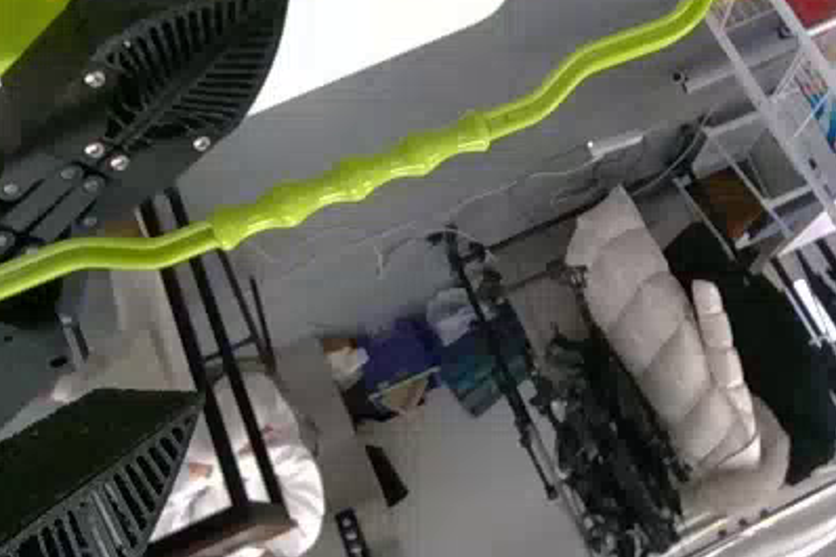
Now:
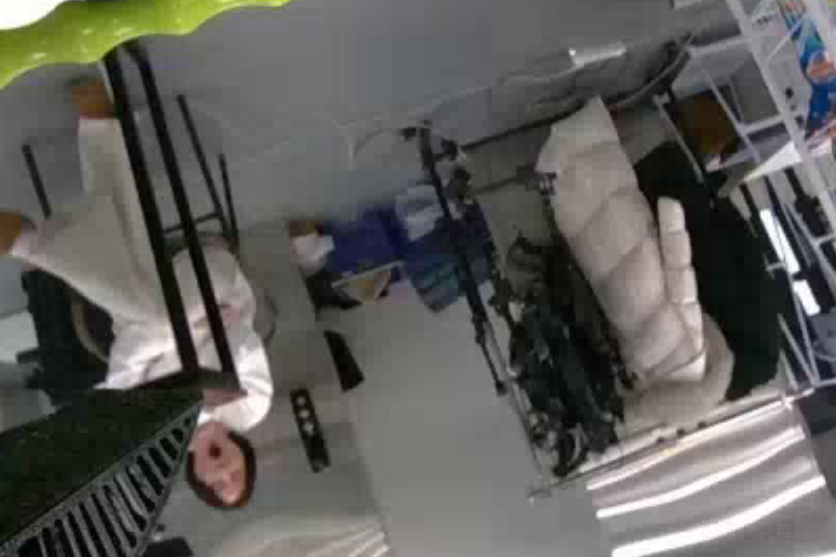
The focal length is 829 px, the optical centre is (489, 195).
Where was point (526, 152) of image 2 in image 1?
[553, 246]
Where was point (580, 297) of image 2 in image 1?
[624, 389]
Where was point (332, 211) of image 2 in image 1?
[365, 322]
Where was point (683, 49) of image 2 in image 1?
[699, 130]
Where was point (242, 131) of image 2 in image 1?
[272, 251]
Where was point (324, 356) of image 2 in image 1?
[366, 472]
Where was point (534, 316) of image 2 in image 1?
[579, 414]
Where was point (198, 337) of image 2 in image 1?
[244, 467]
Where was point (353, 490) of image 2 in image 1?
out of view
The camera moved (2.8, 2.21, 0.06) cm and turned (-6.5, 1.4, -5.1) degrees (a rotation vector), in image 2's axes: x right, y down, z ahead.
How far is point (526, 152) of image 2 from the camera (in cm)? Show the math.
In image 1: (553, 246)
Lens distortion: small
Without the rotation = (553, 246) rotated by (6.5, -1.4, 5.1) degrees = (532, 157)
Parallax in x = 532 - 526 = 6 px, too small to triangulate
Depth by eye ~ 372.3 cm
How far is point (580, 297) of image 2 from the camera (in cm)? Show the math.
In image 1: (624, 389)
Lens distortion: small
Without the rotation = (624, 389) rotated by (6.5, -1.4, 5.1) degrees = (588, 302)
Parallax in x = 588 - 580 = 8 px, too small to triangulate
Depth by eye ~ 335.0 cm
